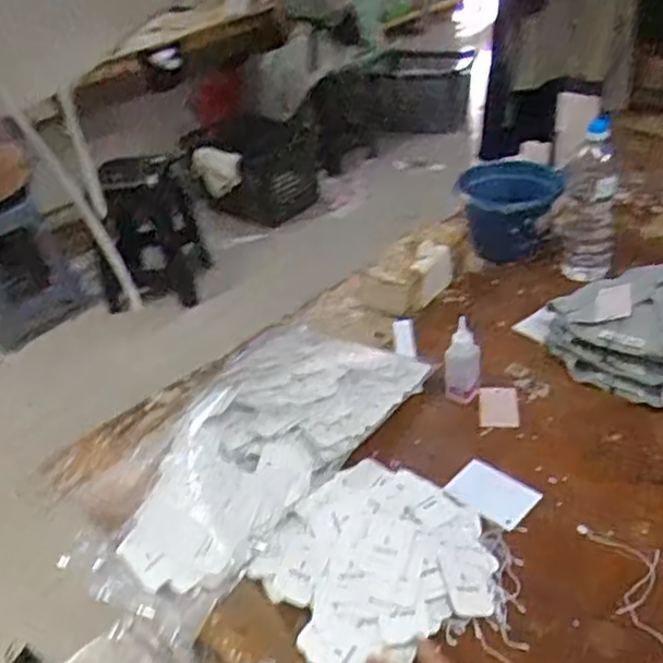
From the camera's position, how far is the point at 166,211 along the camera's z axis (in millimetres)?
2506

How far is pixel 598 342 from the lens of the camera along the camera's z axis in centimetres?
100.6

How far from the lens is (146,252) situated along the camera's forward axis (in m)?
2.57

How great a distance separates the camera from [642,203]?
4.543 feet

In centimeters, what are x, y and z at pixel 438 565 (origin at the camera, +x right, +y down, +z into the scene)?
(11.5, 25.0, 78.7)

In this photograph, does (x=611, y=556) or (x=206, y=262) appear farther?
(x=206, y=262)

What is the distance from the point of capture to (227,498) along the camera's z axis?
33.86 inches

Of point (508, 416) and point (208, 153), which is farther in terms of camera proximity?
point (208, 153)

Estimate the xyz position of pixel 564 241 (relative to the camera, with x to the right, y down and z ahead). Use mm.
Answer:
(400, -155, 1261)

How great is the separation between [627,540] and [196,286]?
209.7cm

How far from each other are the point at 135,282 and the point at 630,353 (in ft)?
6.41

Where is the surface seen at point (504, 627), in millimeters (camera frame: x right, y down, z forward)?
(174, 298, 741)

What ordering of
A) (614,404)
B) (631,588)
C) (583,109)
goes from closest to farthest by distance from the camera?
1. (631,588)
2. (614,404)
3. (583,109)

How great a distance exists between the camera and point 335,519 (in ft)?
2.72

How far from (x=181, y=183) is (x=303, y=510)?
1828 mm

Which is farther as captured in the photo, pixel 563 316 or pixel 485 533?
pixel 563 316

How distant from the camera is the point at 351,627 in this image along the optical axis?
744mm

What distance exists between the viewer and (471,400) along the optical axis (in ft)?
3.35

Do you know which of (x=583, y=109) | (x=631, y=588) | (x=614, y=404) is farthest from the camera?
(x=583, y=109)

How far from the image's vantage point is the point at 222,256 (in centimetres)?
270.8

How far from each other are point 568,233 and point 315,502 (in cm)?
68.1

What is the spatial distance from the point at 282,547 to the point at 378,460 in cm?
17.8

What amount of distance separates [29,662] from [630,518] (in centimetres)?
120.4
